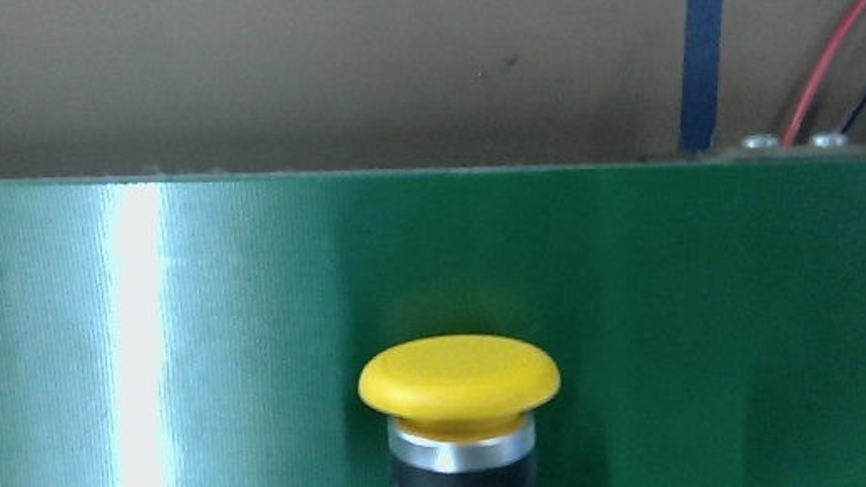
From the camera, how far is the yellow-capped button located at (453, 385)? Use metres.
0.152 m
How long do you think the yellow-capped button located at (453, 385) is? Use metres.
0.041 m
